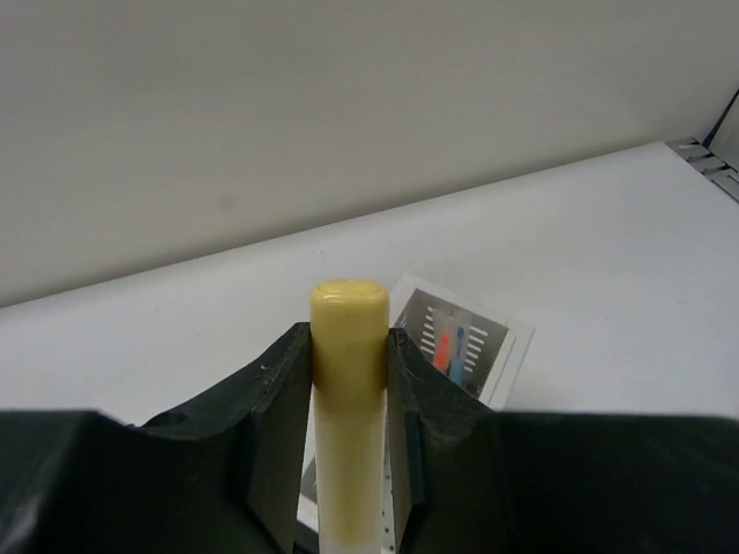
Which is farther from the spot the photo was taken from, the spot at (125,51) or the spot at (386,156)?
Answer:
spot at (386,156)
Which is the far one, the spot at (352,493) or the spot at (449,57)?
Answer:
spot at (449,57)
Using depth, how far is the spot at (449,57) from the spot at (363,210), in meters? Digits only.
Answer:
0.202
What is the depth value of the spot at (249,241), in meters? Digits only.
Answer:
0.550
